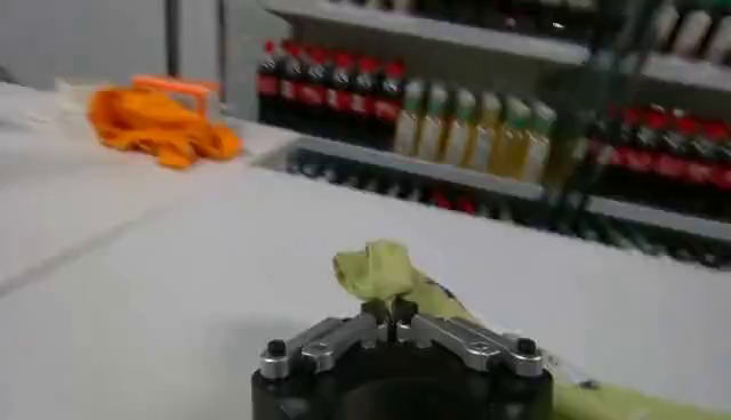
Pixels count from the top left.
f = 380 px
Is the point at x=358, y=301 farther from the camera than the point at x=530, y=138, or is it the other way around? The point at x=530, y=138.
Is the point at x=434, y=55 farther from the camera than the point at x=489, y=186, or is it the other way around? The point at x=434, y=55.
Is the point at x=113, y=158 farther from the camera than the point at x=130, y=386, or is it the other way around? The point at x=113, y=158.
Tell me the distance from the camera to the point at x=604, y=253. ~52.8 cm.
